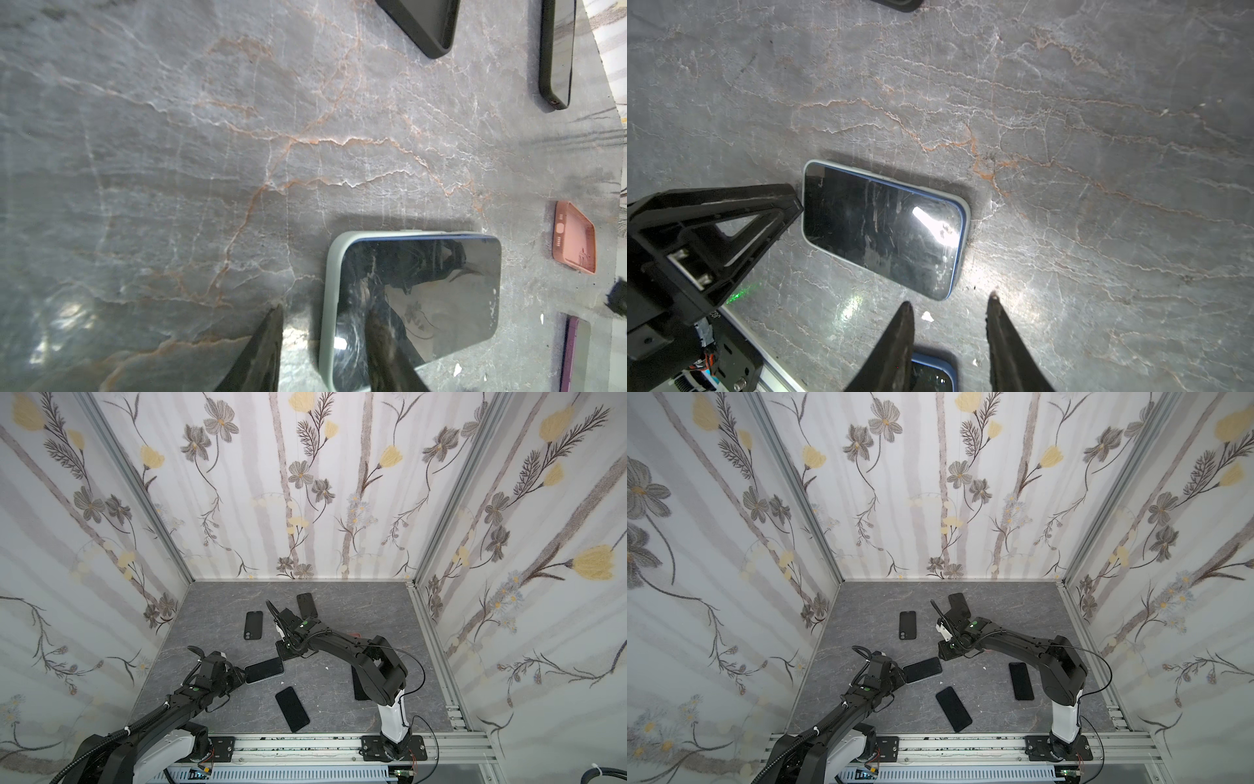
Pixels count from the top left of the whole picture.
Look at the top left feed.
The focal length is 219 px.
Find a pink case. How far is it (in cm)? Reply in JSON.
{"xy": [575, 242], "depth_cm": 32.0}
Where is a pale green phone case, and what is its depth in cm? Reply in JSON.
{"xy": [325, 306], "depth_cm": 10.7}
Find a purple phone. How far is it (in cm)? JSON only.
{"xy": [574, 353], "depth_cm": 29.6}
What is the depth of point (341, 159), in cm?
11.8
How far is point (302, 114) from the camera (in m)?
0.106
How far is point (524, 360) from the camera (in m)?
0.235
